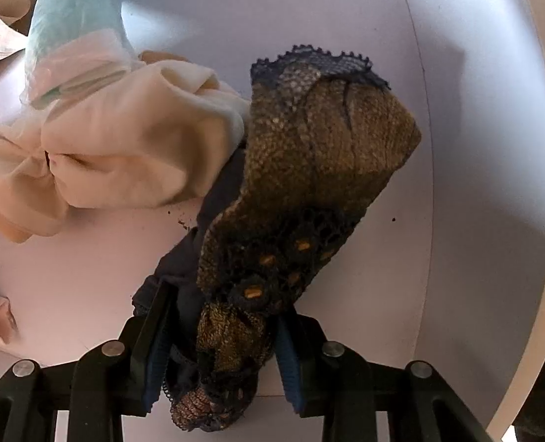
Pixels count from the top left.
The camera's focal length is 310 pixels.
point-to-point distance the point at (207, 413)–the point at (225, 392) (cm) ... 1.8
front-most of the point at (33, 305), the point at (346, 400) ... point at (346, 400)
the point at (211, 395) range from camera (cm) ... 9.6
further back: the point at (225, 392) or the point at (328, 352) ... point at (225, 392)
proximity winner the point at (215, 33) vs the point at (207, 413) ... point at (207, 413)
real distance the point at (346, 400) to the point at (328, 352) (cm) ... 1.8
